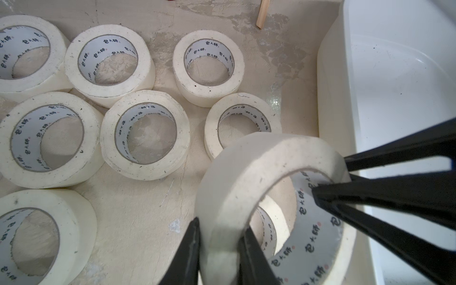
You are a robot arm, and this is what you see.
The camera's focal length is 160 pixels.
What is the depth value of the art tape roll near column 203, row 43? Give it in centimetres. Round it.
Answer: Estimated at 26cm.
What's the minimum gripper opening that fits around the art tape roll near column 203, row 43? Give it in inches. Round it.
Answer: The art tape roll near column 203, row 43: about 5in.
